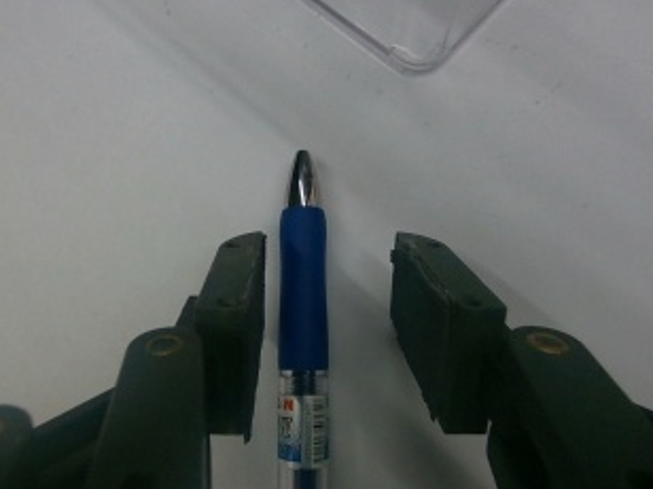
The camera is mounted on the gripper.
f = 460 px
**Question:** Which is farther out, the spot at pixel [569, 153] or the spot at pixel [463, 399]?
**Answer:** the spot at pixel [569, 153]

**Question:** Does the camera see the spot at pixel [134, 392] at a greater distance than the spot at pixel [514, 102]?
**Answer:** no

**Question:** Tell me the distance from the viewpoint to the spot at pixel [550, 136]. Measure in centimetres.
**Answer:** 12.5 cm

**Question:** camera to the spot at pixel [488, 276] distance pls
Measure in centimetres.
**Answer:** 11.9 cm

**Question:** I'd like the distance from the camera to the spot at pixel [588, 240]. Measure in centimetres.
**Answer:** 12.0 cm

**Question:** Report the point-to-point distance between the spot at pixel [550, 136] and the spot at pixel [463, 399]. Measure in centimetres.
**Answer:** 8.2 cm

